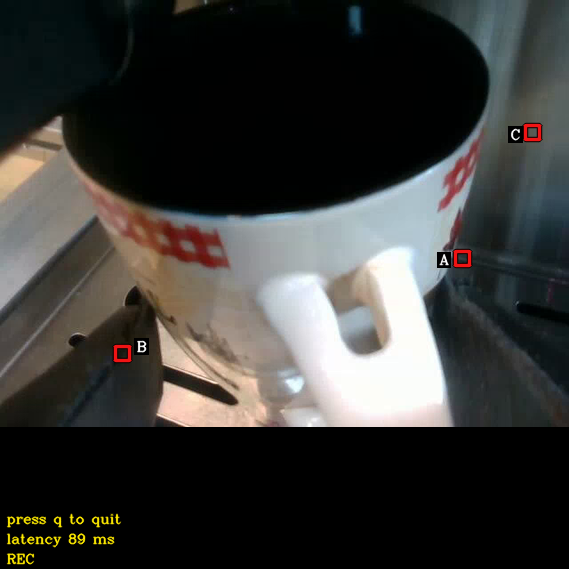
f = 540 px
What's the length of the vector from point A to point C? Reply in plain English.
Just about 5.6 centimetres.
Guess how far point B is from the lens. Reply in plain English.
Close to 9.6 centimetres.
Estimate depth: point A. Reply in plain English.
Depth: 21.1 centimetres.
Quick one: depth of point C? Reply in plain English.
Depth: 17.9 centimetres.
